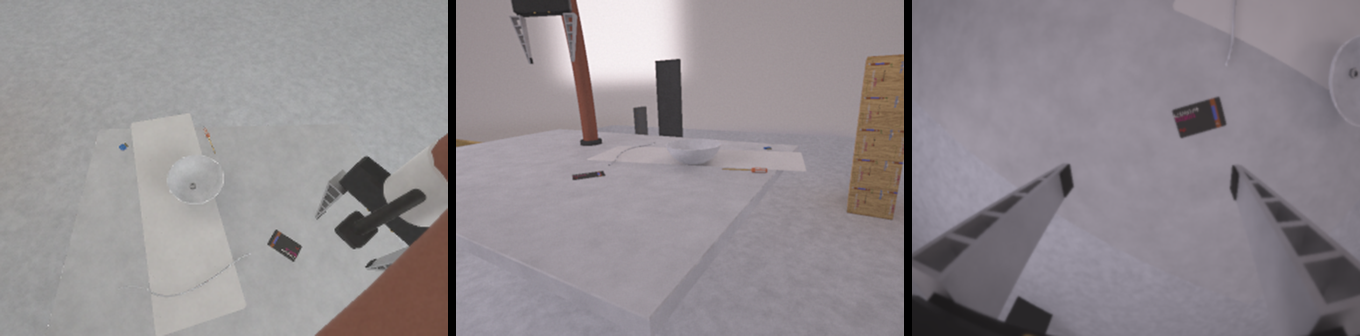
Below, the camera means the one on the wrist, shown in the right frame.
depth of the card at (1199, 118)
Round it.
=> approx. 43 cm
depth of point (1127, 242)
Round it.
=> approx. 56 cm
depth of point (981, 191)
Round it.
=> approx. 144 cm
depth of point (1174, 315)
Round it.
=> approx. 171 cm
